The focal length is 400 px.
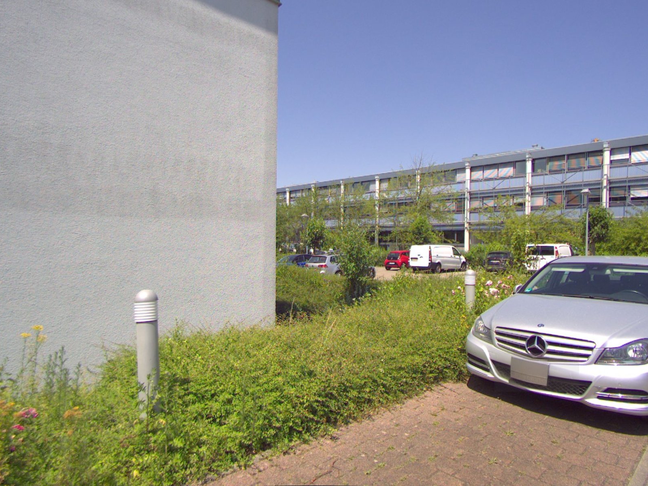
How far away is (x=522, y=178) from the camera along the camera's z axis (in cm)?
3859

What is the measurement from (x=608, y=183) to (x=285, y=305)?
31.7 m

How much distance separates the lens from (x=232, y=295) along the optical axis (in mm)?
7727

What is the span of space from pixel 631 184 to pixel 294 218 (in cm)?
3150

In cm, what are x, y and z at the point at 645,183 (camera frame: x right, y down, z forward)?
(2546, -454, 3220)

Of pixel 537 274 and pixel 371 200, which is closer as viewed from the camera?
pixel 537 274

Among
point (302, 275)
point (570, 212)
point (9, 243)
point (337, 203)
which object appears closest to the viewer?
point (9, 243)

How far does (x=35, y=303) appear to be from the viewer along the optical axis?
565 centimetres

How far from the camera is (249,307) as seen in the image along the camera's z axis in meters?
7.99

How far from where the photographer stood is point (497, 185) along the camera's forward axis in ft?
130

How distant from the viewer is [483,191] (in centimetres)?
4139

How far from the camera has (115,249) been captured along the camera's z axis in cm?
634

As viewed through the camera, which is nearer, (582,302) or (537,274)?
(582,302)

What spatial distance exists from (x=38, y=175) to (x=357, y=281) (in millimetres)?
11007

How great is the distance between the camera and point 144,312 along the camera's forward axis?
660 centimetres

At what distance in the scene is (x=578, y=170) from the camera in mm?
35436

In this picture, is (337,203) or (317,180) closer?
(337,203)

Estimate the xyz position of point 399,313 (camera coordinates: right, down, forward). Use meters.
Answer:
(1.10, 0.99, 5.89)

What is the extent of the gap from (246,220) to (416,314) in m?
3.79

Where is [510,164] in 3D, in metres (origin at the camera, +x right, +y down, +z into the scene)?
(18.26, -7.42, 39.54)

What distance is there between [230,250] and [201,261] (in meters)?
0.63

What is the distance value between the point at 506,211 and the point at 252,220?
100ft

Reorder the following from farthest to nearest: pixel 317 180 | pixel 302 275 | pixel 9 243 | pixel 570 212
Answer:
pixel 317 180
pixel 570 212
pixel 302 275
pixel 9 243
